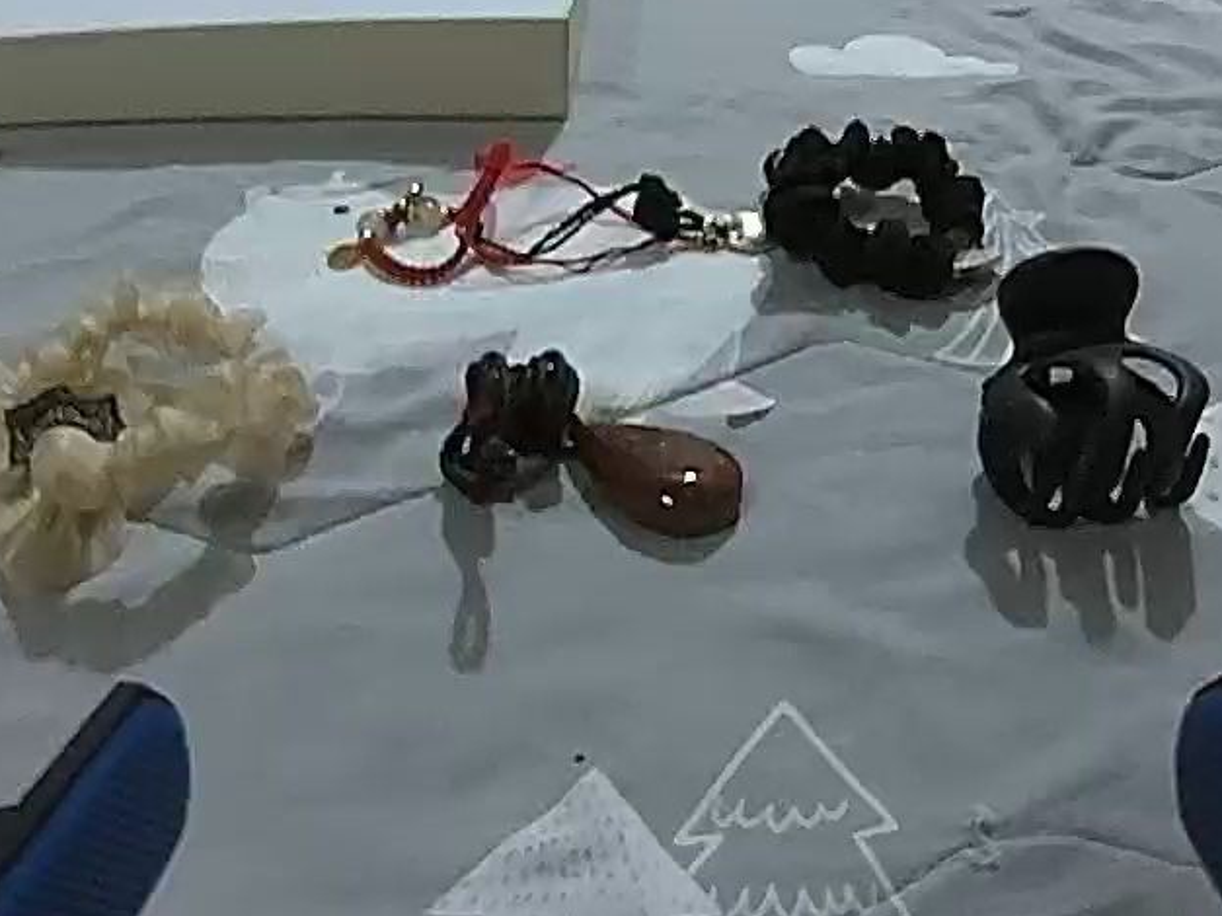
Excluding the object nearer the right edge of the view, which one remains, the cream scrunchie located at (147,359) or the brown pendant located at (677,482)? -> the cream scrunchie
Would pushing the brown pendant located at (677,482) to the left, as seen from the camera, move it toward the black scrunchie located at (893,254)? -> no
Which side of the cream scrunchie located at (147,359) is the midpoint between the cream scrunchie located at (147,359) and the black scrunchie located at (893,254), left or right? -> right
